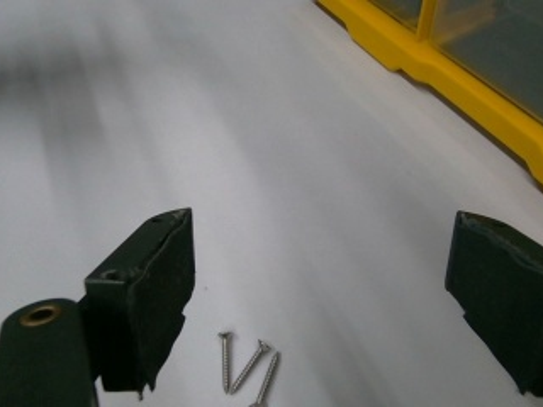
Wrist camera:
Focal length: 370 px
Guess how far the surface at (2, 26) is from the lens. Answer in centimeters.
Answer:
I'd say 37.0 centimeters.
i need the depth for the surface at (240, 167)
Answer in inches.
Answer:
8.9 inches from the camera.
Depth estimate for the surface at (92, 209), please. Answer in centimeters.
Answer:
About 22.5 centimeters.
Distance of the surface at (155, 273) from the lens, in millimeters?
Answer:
75 millimeters from the camera.
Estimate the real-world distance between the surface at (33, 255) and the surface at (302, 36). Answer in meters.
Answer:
About 0.241 meters.
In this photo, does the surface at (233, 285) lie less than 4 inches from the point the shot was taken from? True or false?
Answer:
false
